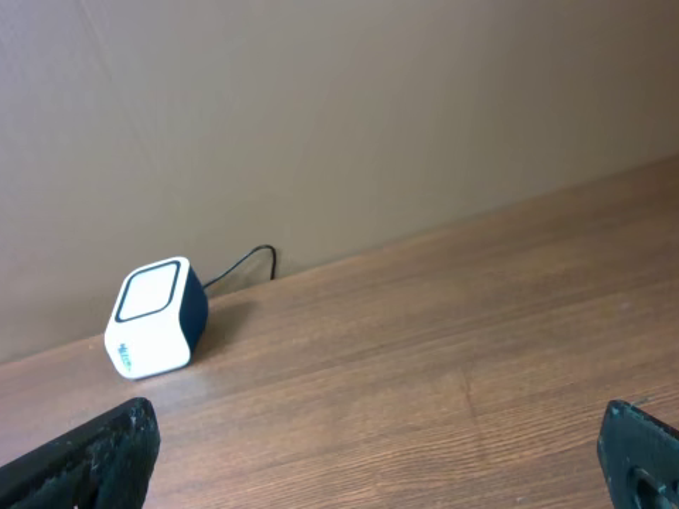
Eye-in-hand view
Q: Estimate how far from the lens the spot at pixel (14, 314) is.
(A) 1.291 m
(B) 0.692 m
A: (B) 0.692 m
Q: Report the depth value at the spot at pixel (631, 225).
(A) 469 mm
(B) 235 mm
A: (A) 469 mm
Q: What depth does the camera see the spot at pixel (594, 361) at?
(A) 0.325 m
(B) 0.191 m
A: (A) 0.325 m
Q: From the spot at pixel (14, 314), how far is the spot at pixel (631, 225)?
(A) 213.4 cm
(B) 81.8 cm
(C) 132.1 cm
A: (B) 81.8 cm
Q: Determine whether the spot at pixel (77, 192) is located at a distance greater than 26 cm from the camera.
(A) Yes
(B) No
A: (A) Yes
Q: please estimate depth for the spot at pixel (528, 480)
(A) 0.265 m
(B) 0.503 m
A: (A) 0.265 m
